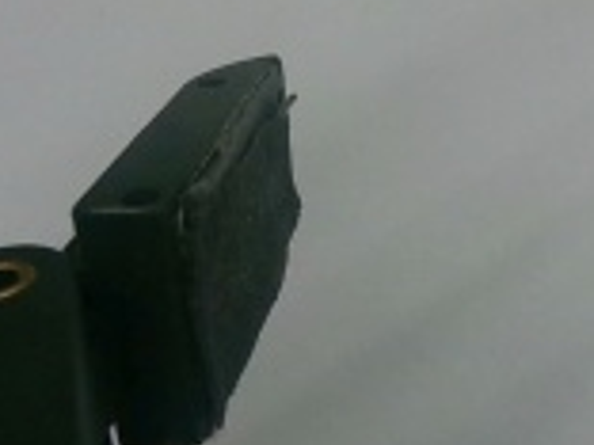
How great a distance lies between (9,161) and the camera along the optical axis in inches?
7.85

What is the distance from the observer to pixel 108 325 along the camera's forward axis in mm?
81

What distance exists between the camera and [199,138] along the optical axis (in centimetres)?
8.7

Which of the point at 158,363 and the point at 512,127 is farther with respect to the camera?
the point at 512,127

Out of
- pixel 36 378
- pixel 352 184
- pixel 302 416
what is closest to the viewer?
pixel 36 378

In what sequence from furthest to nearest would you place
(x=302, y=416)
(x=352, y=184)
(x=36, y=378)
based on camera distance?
(x=352, y=184) → (x=302, y=416) → (x=36, y=378)

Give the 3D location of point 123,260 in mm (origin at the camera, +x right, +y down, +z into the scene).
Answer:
(-15, 3, 78)

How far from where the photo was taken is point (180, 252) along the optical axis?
77 millimetres

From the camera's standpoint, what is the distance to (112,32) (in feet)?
0.693

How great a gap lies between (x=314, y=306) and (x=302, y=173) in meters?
0.032

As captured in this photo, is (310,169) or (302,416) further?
(310,169)

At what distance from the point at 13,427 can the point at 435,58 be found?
163 mm

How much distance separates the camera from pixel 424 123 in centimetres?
20.1

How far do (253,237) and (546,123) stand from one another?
129 mm

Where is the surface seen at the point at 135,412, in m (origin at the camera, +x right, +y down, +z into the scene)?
(-0.014, 0.017, 0.084)

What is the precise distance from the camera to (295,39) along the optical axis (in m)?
0.211

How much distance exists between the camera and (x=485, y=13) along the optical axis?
0.213 meters

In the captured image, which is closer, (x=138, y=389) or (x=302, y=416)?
(x=138, y=389)

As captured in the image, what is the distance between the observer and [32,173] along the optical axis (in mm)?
198

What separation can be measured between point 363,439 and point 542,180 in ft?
0.239

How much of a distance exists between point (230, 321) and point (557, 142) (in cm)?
13.5

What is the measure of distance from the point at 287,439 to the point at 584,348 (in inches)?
2.60

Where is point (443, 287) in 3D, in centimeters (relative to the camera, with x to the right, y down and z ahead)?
(3.3, 1.4, 18.5)
